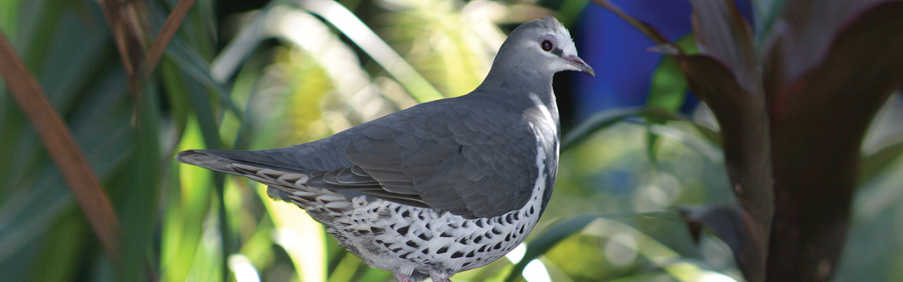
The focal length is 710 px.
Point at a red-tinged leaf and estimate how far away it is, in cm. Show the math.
Pixel: (721, 229)
Edges: (678, 208), (760, 250)
Size in pixels = √((760 − 678)² + (250 − 208)²) = 92 px
Physical size ≈ 8.0 cm
Depth = focal length × physical size / size in pixels = 710 × 8.0 / 92 = 61.7 cm
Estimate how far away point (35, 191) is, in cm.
58.0
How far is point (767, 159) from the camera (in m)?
0.526
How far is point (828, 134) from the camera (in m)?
0.529
